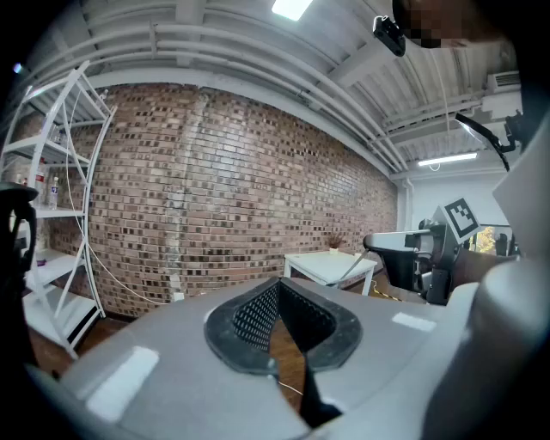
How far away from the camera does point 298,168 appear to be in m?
1.363

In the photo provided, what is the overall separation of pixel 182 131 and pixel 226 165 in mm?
506

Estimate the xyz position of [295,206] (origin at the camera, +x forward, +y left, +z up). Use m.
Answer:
(1.354, -0.197, 0.108)

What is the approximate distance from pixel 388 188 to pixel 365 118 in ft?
7.094

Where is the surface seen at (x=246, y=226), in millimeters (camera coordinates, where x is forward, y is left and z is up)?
(1127, 268, -85)

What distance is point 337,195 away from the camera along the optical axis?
5.456 ft

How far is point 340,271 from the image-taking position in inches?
36.85

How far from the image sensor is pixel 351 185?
1.826 m

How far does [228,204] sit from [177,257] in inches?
23.82

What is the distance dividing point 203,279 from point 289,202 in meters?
1.083

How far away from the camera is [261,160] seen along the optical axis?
1172mm

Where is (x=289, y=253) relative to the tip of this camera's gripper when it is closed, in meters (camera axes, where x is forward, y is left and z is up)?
(1.225, -0.126, -0.329)

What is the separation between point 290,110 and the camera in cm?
130.6

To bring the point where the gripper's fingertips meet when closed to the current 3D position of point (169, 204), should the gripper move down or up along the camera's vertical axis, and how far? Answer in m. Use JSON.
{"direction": "up", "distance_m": 0.153}

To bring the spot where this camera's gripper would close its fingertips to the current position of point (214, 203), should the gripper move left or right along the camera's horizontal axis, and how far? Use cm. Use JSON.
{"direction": "left", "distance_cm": 51.7}

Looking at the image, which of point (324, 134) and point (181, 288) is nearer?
point (181, 288)

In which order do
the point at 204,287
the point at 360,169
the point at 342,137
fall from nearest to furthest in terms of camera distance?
the point at 204,287
the point at 342,137
the point at 360,169

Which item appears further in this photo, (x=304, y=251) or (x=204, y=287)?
(x=304, y=251)

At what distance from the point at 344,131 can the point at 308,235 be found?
1.811m

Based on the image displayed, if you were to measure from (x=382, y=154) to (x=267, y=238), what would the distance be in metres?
2.817

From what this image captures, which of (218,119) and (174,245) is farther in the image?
(218,119)

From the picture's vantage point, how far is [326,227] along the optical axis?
1.581 m

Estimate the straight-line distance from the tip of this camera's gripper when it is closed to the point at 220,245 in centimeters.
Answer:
105.3

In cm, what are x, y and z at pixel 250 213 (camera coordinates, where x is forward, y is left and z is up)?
(114.2, 23.2, 3.0)

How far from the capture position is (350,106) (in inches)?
51.26

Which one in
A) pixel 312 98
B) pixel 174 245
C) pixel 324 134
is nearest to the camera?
pixel 174 245

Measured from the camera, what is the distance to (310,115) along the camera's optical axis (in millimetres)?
1447
